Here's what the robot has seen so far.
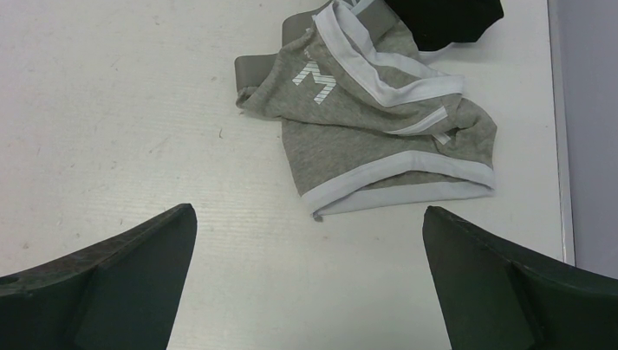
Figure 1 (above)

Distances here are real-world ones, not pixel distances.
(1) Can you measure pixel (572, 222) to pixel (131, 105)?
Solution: ~46.2 centimeters.
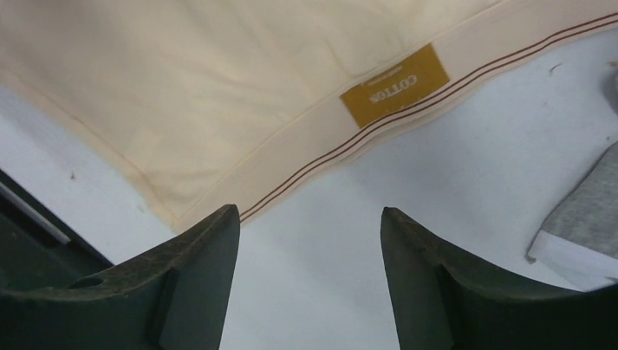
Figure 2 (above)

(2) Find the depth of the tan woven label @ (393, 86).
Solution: ~21.1 centimeters.
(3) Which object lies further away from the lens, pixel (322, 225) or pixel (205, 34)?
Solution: Pixel (322, 225).
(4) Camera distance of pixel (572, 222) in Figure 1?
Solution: ~38.6 centimeters.
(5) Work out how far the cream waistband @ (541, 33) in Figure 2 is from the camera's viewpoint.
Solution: ~19.1 centimeters.
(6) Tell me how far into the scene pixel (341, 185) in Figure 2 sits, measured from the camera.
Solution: ~24.1 centimeters.
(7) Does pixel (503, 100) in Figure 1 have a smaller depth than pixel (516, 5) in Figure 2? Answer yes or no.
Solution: No.
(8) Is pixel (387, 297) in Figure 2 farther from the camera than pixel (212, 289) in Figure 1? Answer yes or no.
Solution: No.
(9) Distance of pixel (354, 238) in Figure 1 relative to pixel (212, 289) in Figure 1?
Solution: ~13.1 centimeters.
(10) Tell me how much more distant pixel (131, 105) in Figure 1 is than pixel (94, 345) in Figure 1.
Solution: ~28.0 centimeters.
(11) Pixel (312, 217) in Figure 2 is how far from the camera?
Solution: ~25.2 centimeters.
